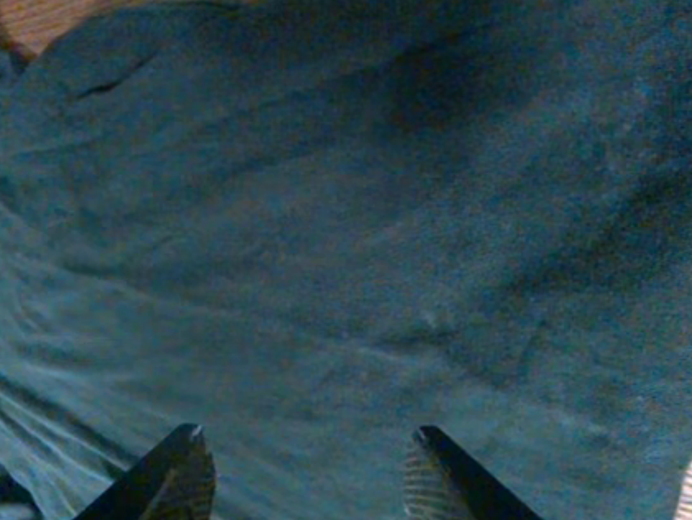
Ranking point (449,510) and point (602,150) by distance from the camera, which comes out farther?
point (602,150)

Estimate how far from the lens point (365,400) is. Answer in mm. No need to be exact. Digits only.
191

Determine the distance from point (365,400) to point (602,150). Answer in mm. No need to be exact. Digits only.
111

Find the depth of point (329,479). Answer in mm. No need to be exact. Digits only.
213

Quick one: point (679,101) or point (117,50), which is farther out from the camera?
point (117,50)

